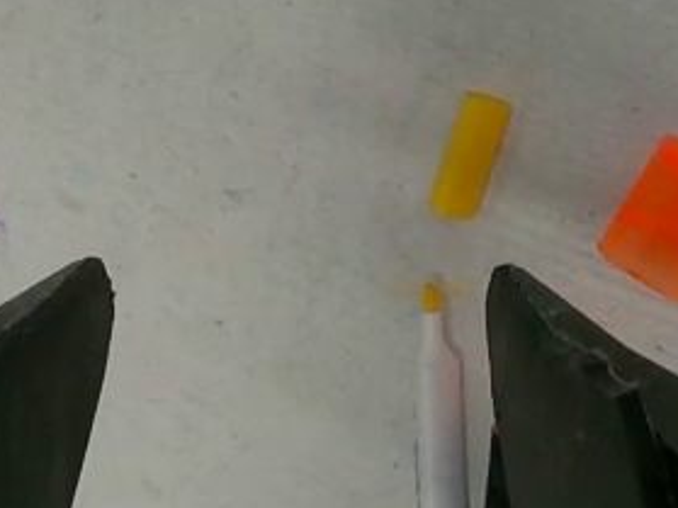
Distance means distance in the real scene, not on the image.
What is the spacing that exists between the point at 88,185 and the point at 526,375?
0.201 m

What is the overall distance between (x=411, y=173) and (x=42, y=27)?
12.7 centimetres

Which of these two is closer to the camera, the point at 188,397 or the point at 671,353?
the point at 671,353

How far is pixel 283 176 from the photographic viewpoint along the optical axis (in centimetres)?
26.3

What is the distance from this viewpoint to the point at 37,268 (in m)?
0.310

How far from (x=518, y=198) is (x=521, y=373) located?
0.115 metres

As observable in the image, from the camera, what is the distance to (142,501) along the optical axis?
12.29 inches

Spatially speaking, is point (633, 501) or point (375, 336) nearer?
point (633, 501)

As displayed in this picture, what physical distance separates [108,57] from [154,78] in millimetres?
18

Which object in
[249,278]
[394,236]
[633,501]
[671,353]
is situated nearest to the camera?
[633,501]

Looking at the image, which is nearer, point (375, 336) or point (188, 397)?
point (375, 336)

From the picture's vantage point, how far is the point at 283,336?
0.900 ft

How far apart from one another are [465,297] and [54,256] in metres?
0.137

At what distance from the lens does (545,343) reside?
0.368 feet

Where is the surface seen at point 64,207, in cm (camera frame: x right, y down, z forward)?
(-8.6, -1.5, 29.9)

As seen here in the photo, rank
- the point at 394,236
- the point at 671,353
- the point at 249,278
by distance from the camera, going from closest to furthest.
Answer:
the point at 671,353, the point at 394,236, the point at 249,278

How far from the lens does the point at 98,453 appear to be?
12.42 inches

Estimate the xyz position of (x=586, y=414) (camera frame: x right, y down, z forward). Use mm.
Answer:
(24, 16, 95)

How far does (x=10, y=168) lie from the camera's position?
0.305 meters

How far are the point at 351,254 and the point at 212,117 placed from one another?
0.182 ft

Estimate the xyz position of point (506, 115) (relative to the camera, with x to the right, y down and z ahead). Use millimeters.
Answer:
(41, -34, 229)

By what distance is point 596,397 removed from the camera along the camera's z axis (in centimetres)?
9.4

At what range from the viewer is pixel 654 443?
8.3 centimetres
